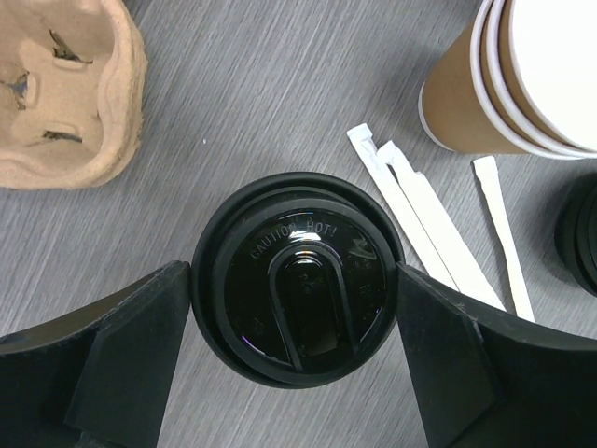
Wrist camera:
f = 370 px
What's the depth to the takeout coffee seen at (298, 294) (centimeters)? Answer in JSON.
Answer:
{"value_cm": 13.4}
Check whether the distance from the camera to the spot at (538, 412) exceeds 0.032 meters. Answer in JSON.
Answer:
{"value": true}
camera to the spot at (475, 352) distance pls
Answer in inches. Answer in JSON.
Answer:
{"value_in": 3.2}
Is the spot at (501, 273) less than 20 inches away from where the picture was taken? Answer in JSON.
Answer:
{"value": true}
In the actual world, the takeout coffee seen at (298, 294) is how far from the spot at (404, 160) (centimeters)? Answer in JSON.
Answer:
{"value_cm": 13.7}
